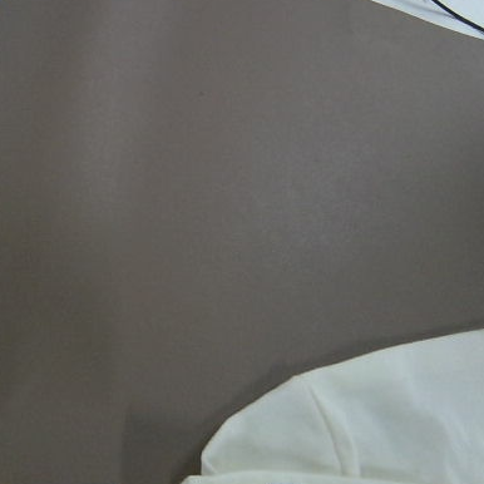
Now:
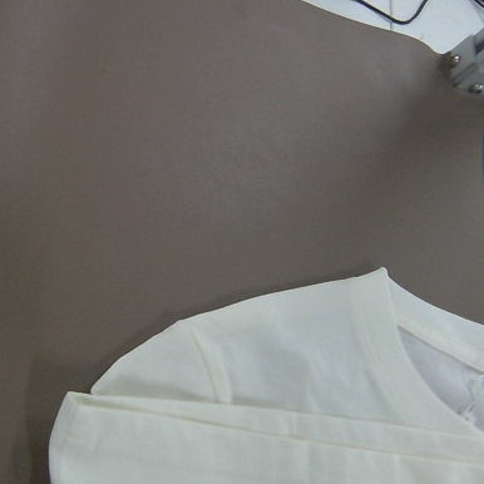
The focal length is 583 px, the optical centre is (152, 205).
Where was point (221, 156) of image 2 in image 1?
[332, 186]
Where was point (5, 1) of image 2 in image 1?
[97, 20]
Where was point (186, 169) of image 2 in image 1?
[294, 201]
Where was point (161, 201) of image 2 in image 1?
[268, 236]
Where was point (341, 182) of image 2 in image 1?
[469, 216]
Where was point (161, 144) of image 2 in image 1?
[265, 173]
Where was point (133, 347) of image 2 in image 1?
[243, 406]
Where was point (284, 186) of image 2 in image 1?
[404, 220]
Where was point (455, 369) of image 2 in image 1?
out of view
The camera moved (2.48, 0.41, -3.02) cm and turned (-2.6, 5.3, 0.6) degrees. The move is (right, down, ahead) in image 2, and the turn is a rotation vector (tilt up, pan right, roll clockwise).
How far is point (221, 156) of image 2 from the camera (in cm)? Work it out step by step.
Same point in image 1: (332, 186)
Lens distortion: small
Without the rotation = (332, 186) rotated by (2.6, -5.3, -0.6) degrees = (274, 159)
Parallax in x = 274 − 221 = 53 px
Pixels from centre = 274 − 152 = 122 px
Depth = (focal length × move right − pixels from centre × move ahead) ÷ parallax = (583 × 2.48 − 122 × (-3.02)) ÷ 53 = (1445.84 − (-368.44)) ÷ 53 = 1814.28 ÷ 53 = 34.2 cm
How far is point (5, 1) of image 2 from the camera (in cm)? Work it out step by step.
Same point in image 1: (97, 20)
Lens distortion: small
Without the rotation = (97, 20) rotated by (2.6, -5.3, -0.6) degrees = (38, -11)
Parallax in x = 38 − 5 = 33 px
Pixels from centre = 38 − 152 = -114 px
Depth = (focal length × move right − pixels from centre × move ahead) ÷ parallax = (583 × 2.48 − (-114) × (-3.02)) ÷ 33 = (1445.84 − 344.28) ÷ 33 = 1101.56 ÷ 33 = 33.4 cm
